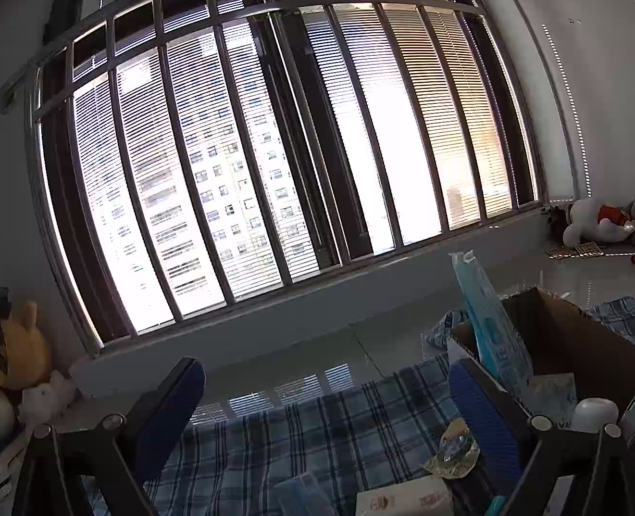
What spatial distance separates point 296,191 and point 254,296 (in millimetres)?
212

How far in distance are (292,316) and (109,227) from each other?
0.41 meters

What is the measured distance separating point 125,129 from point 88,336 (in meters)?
0.45

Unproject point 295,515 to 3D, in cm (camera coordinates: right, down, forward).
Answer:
(-2.1, 21.9, 18.0)

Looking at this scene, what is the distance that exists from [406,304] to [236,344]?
1.094ft

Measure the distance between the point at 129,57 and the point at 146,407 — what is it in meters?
0.67

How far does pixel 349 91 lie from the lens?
516 millimetres

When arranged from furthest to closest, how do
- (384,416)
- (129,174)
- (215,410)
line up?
(129,174) → (215,410) → (384,416)

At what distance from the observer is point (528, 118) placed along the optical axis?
586mm

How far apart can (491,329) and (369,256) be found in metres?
0.40

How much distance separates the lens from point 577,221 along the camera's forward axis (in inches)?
20.09

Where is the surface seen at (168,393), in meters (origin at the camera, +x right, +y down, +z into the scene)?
(-0.047, 0.041, 0.076)

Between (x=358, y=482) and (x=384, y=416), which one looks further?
(x=384, y=416)

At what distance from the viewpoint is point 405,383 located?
32.5 centimetres

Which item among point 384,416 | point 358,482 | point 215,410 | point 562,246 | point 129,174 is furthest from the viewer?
point 562,246

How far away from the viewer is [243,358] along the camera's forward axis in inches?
20.46

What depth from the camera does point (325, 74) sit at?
502mm

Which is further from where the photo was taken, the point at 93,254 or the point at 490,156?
the point at 490,156

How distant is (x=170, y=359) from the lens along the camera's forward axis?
1.626 ft

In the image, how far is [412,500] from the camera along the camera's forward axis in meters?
0.16

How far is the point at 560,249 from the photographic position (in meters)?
0.53

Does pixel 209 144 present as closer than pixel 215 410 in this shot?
No

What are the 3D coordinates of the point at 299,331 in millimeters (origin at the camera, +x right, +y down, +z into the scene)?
(-33, 134, 528)
